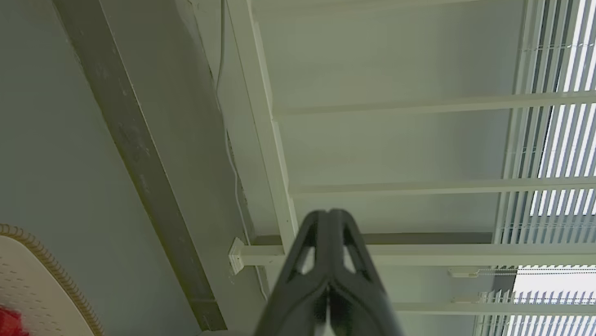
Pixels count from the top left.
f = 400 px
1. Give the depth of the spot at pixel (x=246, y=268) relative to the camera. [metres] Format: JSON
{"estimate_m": 1.154}
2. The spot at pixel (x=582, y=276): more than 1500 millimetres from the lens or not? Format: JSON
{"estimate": false}
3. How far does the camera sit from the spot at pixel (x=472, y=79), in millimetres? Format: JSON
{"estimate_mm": 971}
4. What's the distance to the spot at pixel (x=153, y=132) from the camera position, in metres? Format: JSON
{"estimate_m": 0.735}
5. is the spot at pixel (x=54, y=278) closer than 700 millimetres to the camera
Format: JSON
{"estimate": true}
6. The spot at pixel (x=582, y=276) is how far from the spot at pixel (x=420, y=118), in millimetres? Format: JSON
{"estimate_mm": 621}
